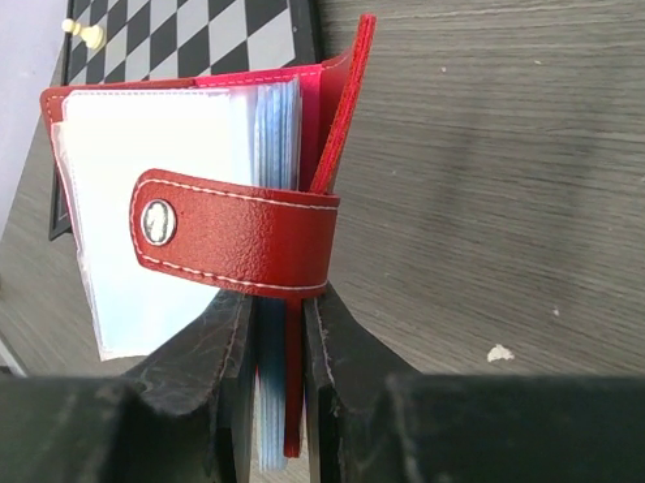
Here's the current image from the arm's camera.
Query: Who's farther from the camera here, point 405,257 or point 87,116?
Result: point 405,257
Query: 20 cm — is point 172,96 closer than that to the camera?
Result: Yes
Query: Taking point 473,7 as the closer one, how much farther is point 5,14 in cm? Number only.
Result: 36.0
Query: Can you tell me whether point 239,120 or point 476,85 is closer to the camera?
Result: point 239,120
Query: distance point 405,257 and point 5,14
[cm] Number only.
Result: 60.4
